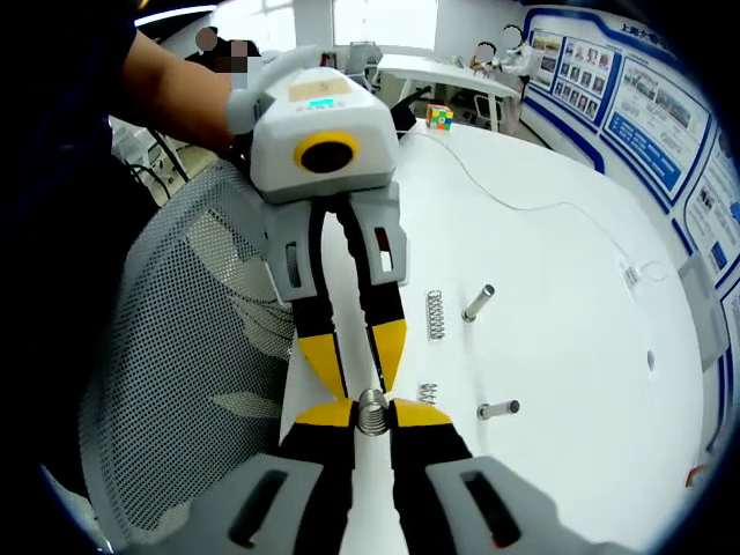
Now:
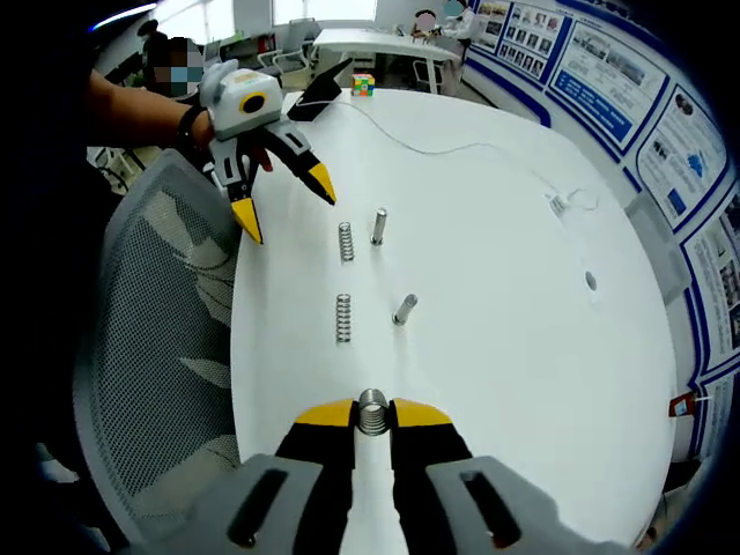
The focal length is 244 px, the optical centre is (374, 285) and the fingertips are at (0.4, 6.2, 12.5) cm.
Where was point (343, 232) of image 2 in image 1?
[432, 302]
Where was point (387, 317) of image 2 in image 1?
[473, 408]
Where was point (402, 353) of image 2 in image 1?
[483, 442]
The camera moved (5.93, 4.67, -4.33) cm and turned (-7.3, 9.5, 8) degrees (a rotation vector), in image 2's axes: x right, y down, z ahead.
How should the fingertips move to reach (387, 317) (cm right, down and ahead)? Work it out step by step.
Same point in image 1: (473, 408)
Lens distortion: too large to triangulate
Depth ≈ 27.1 cm
Right of the camera = (x - centre x) × depth / focal length = (387 - 374) × 27.1 / 244 = 1.4 cm
Down from the camera = (y - centre y) × depth / focal length = (317 - 285) × 27.1 / 244 = 3.6 cm
Offset = (right, down, depth) - fingertips = (1.4, 3.6, 27.1) - (0.4, 6.2, 12.5) = (1.0, -2.6, 14.6) cm
Would closing now pinch that exact spot? no
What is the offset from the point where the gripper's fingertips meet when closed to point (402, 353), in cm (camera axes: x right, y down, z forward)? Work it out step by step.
Same point in image 1: (483, 442)
Lens distortion: too large to triangulate
Depth ≈ 25.6 cm
Right of the camera ≈ 3.1 cm
Down from the camera ≈ 7.4 cm
Offset = (right, down, depth) - fingertips = (3.1, 7.4, 25.6) - (0.4, 6.2, 12.5) = (2.7, 1.2, 13.1) cm
Would closing now pinch that exact spot? no
